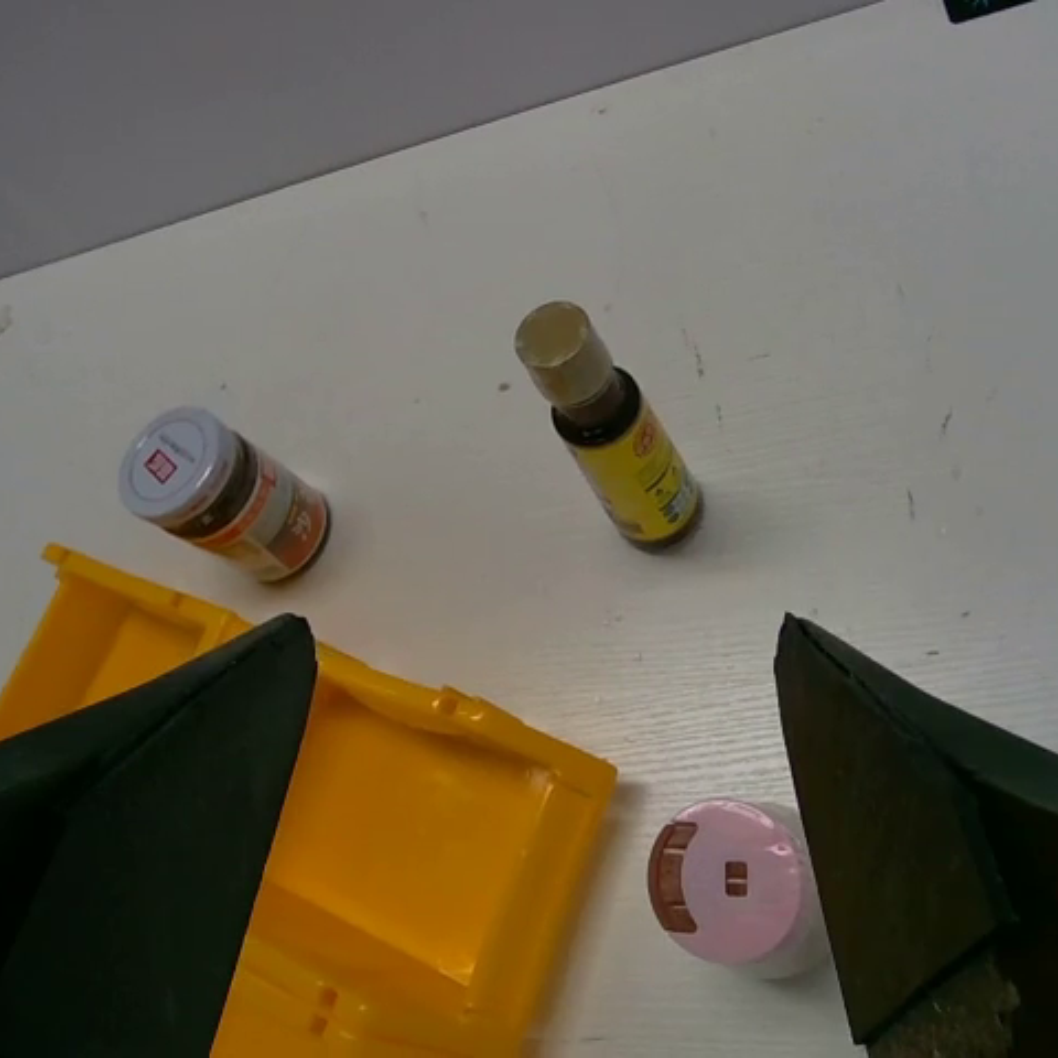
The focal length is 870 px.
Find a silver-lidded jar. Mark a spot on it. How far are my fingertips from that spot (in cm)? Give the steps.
Where the fingertips would meet: pixel (543, 638), depth ≈ 14.9 cm
Silver-lidded jar: pixel (195, 479), depth ≈ 40.9 cm
Forward = object depth - fingertip depth = 40.9 - 14.9 = 26.0 cm
Right of the fingertips ≈ -17.7 cm
Down from the fingertips ≈ -4.6 cm
Total distance = sqrt(forward^2 + right^2 + down^2) = sqrt(26.0^2 + (-17.7)^2 + (-4.6)^2) = 31.8 cm
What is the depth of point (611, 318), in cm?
48.5
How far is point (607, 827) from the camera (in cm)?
37.7
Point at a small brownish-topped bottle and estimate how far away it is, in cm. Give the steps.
Pixel: (602, 417)
Edges: (569, 447), (646, 401)
Size in pixels = sqrt((646 - 569)^2 + (447 - 401)^2) = 90 px
True size ≈ 3.5 cm
Depth = focal length * true size / size in pixels = 870 * 3.5 / 90 = 33.8 cm
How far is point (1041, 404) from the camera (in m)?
0.386
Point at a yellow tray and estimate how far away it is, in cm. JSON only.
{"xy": [435, 836], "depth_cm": 40.0}
